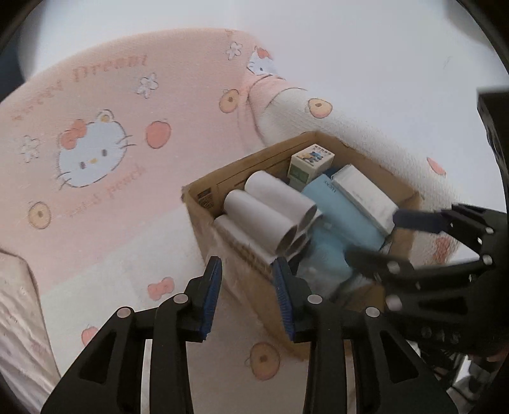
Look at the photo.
Would you mind estimating how wide the small cartoon-printed carton is? A rough figure will do. Tell me briefly. Maybe 5 cm.
Depth of the light blue LUCKY case from the viewer? A rough figure will do. Tell me briefly. Depth: 26 cm.
